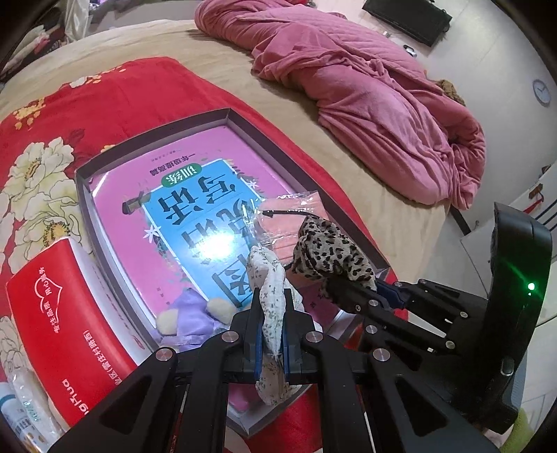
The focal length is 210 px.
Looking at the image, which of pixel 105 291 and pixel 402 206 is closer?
pixel 105 291

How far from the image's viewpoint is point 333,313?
0.21m

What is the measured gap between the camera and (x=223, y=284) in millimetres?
187

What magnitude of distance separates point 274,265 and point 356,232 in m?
0.15

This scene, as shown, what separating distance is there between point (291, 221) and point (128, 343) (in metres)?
0.18

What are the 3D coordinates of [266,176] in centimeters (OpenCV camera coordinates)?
(-1.0, -7.7, 26.1)

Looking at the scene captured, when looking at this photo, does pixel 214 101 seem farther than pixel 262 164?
Yes

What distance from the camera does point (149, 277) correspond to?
167 millimetres

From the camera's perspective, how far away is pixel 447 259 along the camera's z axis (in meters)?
1.26

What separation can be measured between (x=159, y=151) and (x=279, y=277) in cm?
22.4

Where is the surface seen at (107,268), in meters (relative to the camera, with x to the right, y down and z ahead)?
(-0.138, 0.025, 0.136)

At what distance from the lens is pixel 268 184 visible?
256 millimetres

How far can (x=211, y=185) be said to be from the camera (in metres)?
0.23

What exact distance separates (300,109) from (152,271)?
0.42m

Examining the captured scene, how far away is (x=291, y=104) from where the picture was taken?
0.41 m

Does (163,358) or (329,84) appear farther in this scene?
(329,84)

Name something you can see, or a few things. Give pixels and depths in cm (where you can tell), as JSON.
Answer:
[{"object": "crumpled pink quilt", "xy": [366, 91], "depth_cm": 30.2}, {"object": "red blanket", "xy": [115, 101], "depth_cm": 24.1}, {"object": "red tissue pack", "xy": [66, 310]}, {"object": "clear plastic bag", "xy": [292, 209]}, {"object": "blue panel", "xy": [195, 216], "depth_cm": 20.6}, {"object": "shallow grey box", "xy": [244, 120], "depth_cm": 26.1}]

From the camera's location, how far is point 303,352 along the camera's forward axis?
7.3cm
